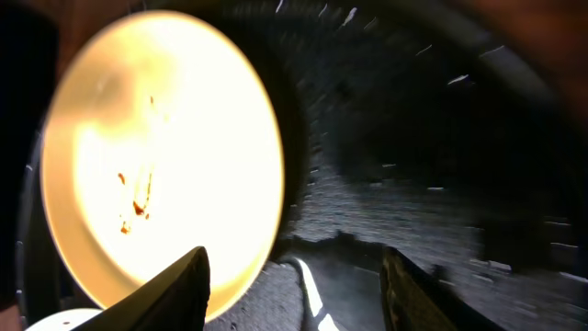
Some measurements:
<question>How far is the yellow plate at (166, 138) from my fingertips? Report lengths in cm. Just the number.</question>
<answer>13.2</answer>
